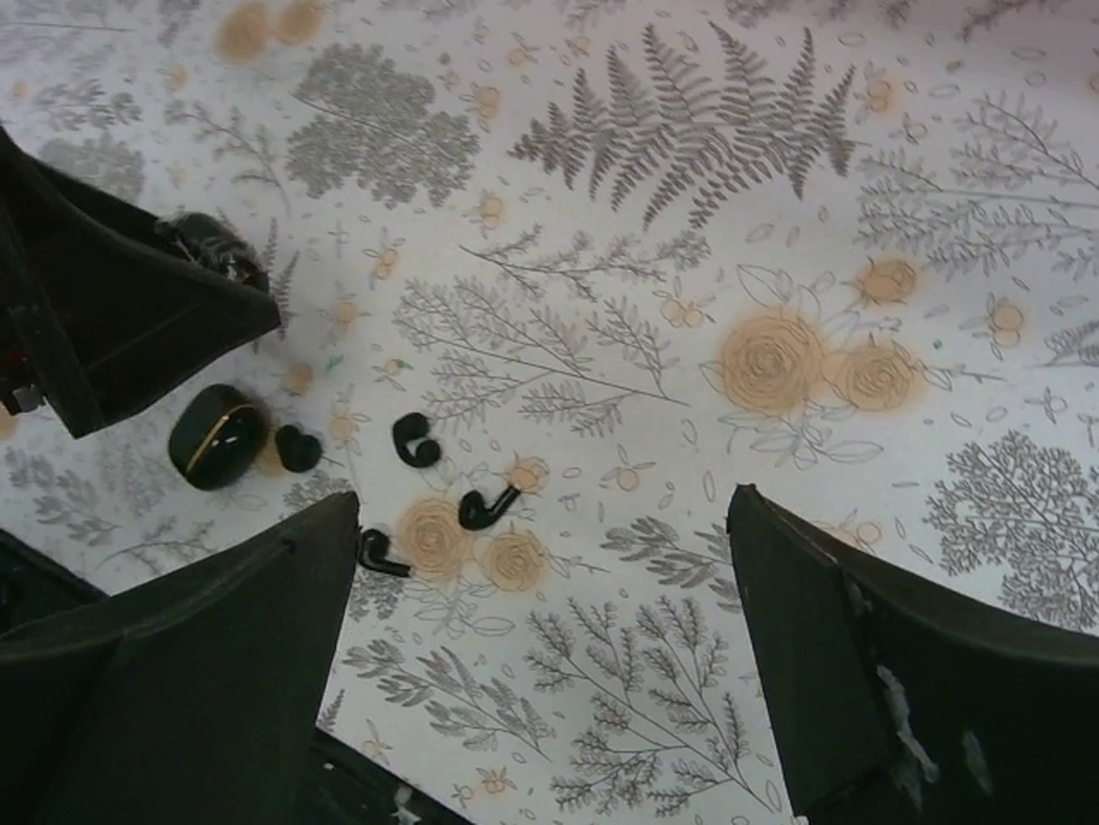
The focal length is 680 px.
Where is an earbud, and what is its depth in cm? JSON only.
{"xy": [414, 428], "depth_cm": 32.2}
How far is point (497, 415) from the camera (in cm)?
31.9
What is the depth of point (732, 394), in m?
0.286
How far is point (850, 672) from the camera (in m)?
0.090
